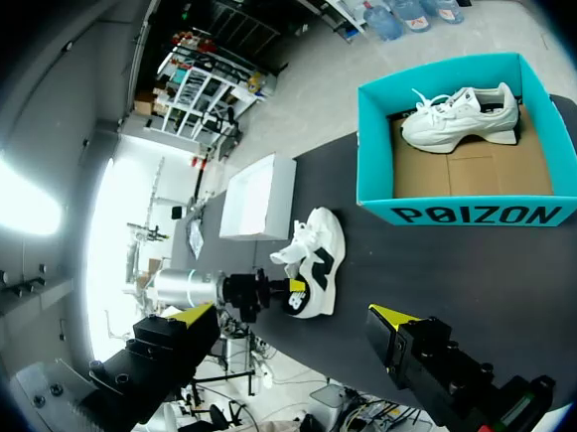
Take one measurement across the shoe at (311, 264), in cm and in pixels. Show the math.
True size ≈ 24.5 cm
Opposite edges: (301, 222), (324, 314)
Size in pixels = √((324 - 301)² + (314 - 222)²) = 95 px
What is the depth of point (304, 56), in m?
2.38
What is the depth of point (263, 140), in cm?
271.6
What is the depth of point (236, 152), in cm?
341.9
